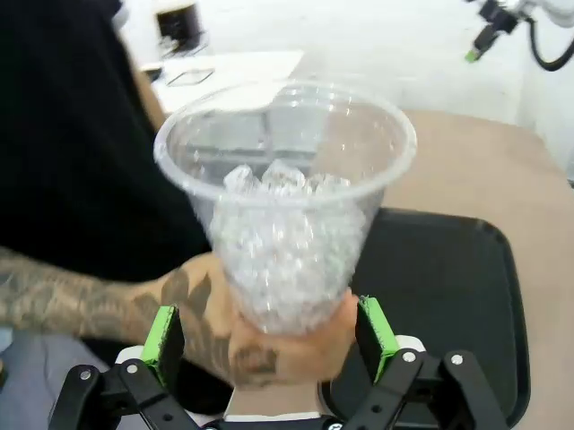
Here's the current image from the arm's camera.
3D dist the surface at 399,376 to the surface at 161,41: 108.4 cm.
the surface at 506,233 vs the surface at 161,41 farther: The surface at 161,41.
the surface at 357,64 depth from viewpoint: 138.4 cm.
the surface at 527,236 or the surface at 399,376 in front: The surface at 399,376.
